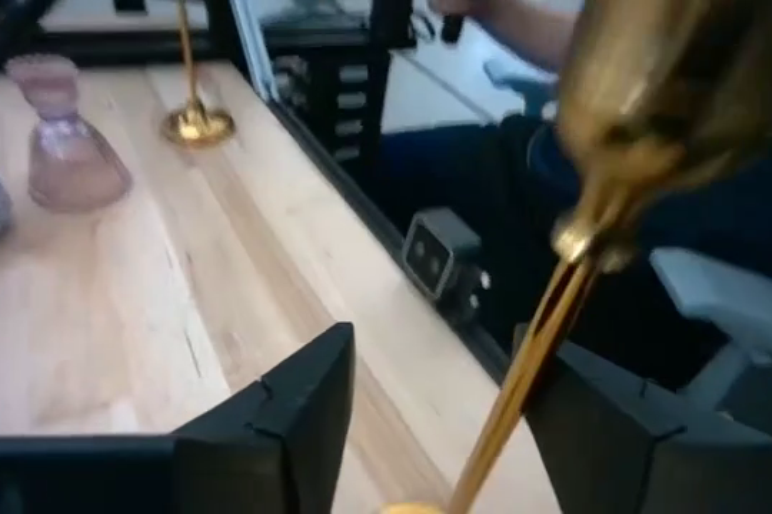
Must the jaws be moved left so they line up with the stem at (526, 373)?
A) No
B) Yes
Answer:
A
